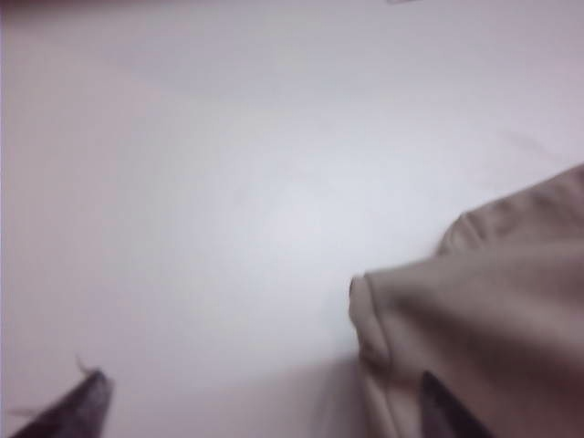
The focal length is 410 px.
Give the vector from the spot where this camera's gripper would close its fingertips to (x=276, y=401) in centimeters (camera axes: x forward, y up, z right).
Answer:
(8.0, -3.9, 0.0)

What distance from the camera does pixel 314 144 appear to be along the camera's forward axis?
0.743 feet

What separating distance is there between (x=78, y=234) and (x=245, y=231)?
0.085 meters

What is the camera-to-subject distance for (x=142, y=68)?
0.254 metres

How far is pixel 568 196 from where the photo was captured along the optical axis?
0.667ft

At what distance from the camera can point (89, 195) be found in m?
0.219

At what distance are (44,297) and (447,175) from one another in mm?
208

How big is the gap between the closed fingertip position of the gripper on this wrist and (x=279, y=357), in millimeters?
90

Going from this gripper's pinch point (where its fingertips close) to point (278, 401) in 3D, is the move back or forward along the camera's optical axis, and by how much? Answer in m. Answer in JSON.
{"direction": "forward", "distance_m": 0.080}

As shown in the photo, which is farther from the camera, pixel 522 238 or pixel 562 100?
pixel 562 100

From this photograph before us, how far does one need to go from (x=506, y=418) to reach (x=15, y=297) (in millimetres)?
219

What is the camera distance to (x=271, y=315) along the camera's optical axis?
190mm

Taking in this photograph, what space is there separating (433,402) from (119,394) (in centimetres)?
14.5

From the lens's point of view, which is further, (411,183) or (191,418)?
(411,183)

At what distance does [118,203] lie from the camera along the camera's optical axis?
217 mm

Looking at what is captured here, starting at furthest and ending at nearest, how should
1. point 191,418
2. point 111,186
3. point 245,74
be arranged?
point 245,74 → point 111,186 → point 191,418

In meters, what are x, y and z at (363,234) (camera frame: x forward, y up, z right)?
(0.204, -0.007, 0.031)

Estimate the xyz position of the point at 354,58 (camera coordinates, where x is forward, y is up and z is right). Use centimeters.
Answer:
(25.0, 9.7, 3.3)

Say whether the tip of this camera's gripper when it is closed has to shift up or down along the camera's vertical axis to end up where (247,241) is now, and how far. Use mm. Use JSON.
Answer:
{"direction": "up", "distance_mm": 27}

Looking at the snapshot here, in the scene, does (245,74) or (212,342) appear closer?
(212,342)

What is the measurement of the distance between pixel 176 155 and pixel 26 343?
11.4 centimetres

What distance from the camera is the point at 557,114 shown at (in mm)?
228

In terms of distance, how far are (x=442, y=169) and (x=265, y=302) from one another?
11.4cm

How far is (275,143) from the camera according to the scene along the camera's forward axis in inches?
8.96

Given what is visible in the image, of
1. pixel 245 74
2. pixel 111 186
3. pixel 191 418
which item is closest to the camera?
pixel 191 418

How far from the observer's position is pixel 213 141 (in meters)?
0.230

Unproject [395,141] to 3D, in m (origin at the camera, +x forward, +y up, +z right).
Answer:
(0.225, 0.042, 0.052)
